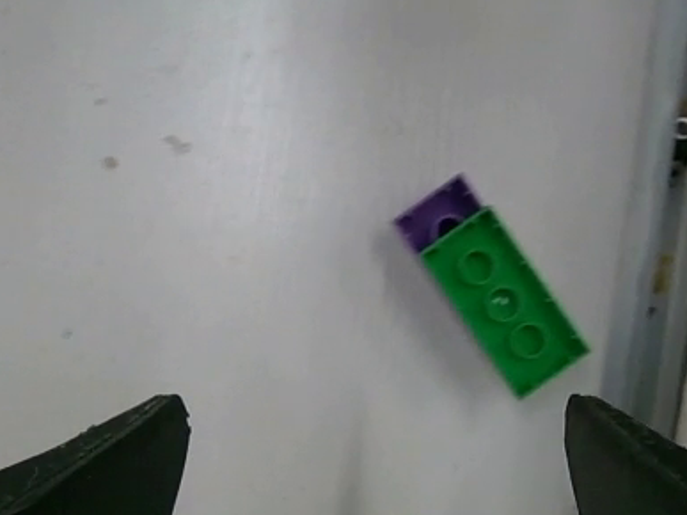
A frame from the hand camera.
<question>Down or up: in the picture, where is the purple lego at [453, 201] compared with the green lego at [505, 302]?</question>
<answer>up</answer>
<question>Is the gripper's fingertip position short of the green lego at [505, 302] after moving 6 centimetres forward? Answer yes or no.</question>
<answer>Yes</answer>
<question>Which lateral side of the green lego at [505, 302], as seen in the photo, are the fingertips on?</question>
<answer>left</answer>
